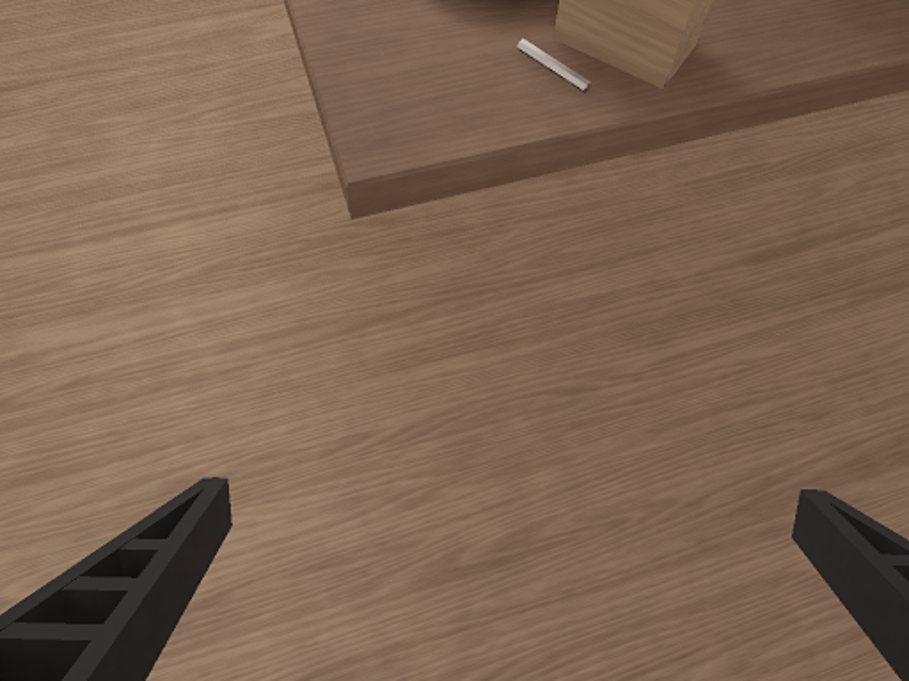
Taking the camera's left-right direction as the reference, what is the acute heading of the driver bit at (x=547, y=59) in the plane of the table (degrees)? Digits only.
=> 44
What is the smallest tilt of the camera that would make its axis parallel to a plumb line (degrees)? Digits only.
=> 28
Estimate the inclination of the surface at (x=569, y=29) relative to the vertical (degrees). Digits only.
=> 0
